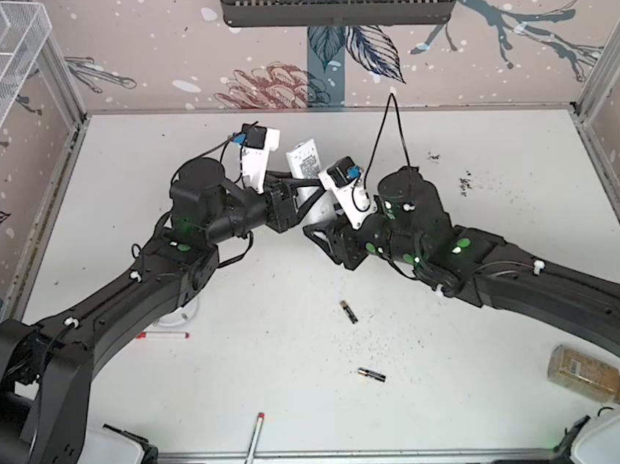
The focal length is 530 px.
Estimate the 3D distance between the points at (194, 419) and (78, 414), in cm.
41.2
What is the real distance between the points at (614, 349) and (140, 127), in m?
1.036
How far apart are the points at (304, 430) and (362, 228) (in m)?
0.333
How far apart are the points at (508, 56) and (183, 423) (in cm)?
97.2
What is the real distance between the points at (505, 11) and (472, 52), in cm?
11.2
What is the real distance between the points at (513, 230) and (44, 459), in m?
0.887
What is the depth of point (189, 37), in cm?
115.4
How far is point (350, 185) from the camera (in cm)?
70.1
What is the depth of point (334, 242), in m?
0.732
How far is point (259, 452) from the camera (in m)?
0.799
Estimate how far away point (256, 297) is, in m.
0.968
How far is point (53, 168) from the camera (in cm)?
121.6
